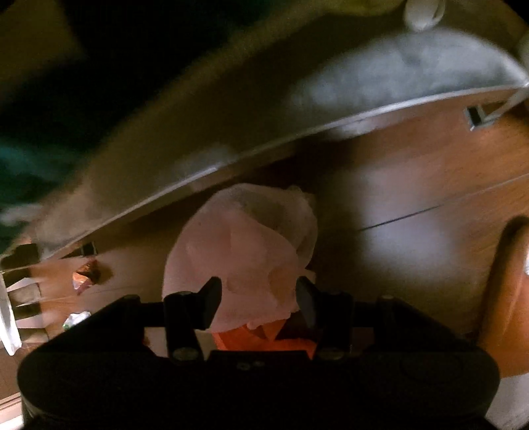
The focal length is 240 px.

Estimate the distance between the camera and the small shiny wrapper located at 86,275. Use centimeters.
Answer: around 33.0 cm
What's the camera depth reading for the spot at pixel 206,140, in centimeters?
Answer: around 13.1 cm
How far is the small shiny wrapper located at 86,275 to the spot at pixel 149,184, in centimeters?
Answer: around 30.2 cm
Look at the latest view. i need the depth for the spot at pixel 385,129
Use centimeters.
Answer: around 19.6 cm
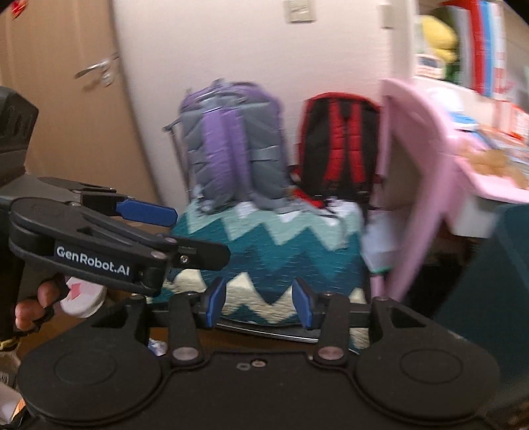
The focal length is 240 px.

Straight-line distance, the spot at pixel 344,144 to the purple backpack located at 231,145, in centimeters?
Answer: around 34.3 cm
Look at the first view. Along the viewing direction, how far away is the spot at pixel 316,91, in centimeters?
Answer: around 10.9 cm
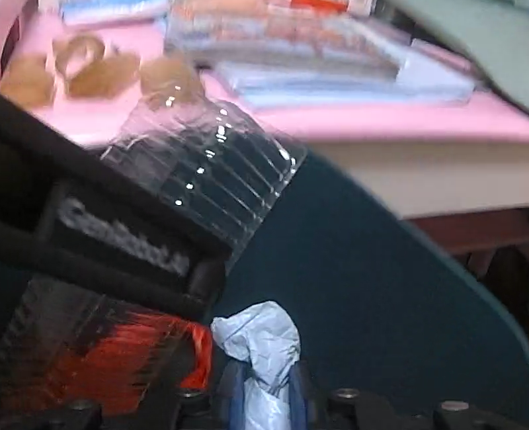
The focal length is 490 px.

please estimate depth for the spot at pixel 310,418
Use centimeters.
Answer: around 9.3 cm
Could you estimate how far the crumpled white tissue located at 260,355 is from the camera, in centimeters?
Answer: around 13.0 cm
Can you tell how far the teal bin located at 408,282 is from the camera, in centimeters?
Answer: around 22.4 cm
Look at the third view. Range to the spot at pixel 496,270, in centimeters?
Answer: around 133.8 cm
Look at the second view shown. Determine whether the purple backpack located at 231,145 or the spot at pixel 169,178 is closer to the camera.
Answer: the purple backpack located at 231,145
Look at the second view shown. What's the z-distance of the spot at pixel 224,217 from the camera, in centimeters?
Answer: around 82.1 cm
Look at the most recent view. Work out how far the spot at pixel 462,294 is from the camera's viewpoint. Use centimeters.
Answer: around 19.8 cm
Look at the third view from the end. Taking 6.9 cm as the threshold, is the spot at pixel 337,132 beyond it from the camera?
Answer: yes
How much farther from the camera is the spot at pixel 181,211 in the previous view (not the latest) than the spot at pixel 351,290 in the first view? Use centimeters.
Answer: 96.4 cm
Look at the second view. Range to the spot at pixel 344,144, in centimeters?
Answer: around 70.1 cm
